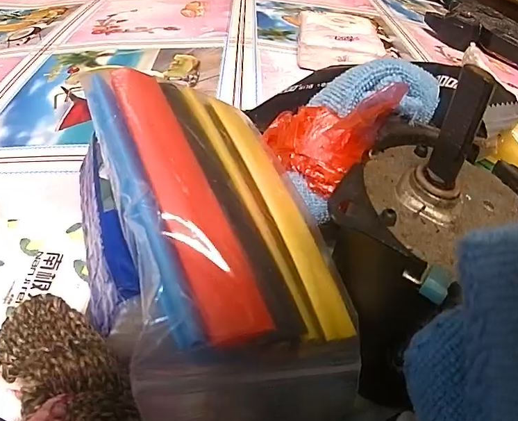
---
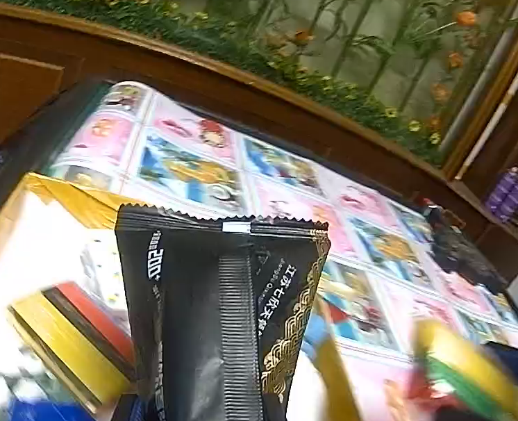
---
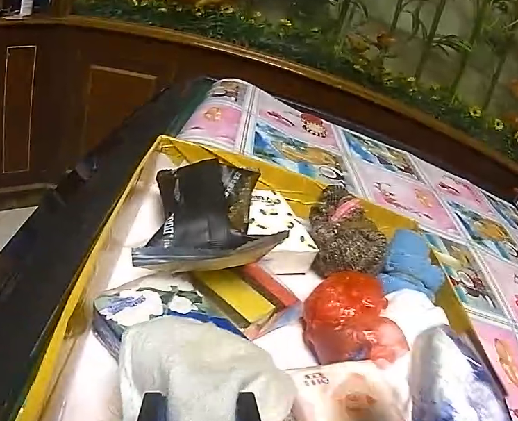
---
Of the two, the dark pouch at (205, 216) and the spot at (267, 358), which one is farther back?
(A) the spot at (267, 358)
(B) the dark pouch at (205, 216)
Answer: B
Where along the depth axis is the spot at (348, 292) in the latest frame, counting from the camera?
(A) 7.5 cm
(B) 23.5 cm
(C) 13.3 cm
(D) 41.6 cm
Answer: B
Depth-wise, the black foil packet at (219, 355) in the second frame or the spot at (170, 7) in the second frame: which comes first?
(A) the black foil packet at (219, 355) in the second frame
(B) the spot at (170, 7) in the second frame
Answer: A
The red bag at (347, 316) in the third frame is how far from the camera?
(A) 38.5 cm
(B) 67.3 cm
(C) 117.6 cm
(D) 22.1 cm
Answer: D
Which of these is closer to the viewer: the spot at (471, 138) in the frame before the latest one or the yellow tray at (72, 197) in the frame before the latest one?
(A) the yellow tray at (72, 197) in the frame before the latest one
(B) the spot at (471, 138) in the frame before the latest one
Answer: A
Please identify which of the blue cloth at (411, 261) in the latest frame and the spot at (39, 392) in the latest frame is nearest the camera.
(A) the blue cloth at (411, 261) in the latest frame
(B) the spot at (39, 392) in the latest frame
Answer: B
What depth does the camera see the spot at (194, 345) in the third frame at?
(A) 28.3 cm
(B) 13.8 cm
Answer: B
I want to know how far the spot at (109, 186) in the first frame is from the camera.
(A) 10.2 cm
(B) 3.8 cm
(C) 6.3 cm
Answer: A
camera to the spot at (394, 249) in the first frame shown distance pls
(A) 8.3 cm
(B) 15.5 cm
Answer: A
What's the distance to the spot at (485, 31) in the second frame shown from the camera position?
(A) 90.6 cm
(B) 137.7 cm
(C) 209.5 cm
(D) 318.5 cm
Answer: B
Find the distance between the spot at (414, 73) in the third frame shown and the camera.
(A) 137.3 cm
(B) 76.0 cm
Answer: A
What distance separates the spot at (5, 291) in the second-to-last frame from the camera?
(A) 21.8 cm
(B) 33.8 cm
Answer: A
